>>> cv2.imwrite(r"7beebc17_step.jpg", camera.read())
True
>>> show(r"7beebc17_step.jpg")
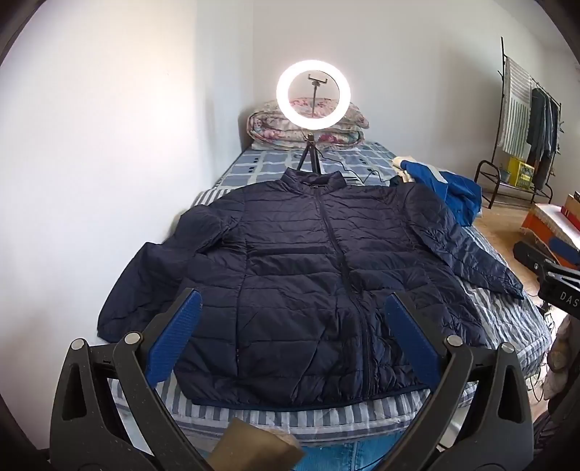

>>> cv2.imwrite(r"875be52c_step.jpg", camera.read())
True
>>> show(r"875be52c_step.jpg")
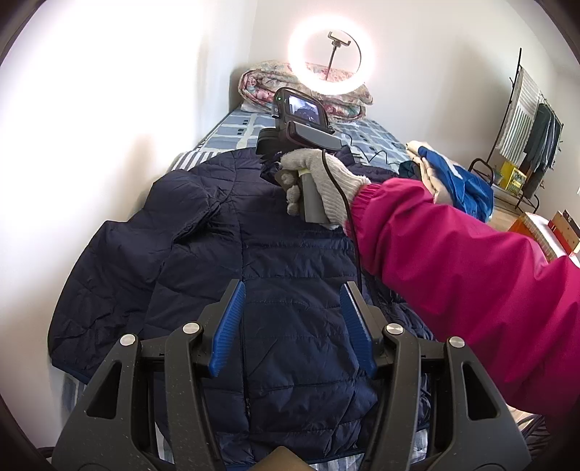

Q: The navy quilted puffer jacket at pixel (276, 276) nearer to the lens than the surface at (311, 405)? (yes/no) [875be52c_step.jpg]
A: No
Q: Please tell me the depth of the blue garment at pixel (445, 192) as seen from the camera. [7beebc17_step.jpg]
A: About 58.2 cm
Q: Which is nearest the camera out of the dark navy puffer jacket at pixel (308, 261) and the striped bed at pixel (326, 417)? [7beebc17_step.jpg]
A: The striped bed
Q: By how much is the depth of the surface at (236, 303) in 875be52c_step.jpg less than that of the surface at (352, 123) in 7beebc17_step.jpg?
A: 109.0 cm
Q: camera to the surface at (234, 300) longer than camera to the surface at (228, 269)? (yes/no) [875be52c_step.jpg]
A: No
